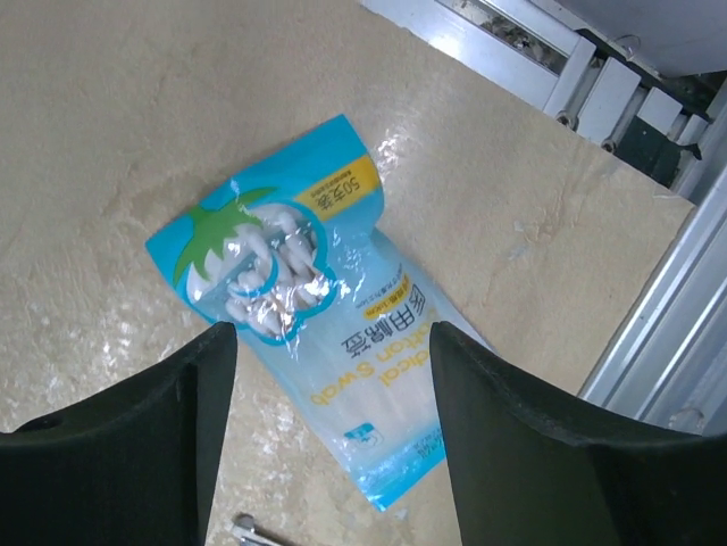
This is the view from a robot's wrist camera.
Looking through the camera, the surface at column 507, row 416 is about 0.084 meters away.
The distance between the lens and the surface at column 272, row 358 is 0.203 meters.
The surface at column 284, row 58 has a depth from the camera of 0.178 meters.
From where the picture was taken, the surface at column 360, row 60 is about 0.186 meters away.
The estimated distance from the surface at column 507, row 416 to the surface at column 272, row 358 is 0.135 meters.
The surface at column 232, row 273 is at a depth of 0.187 meters.
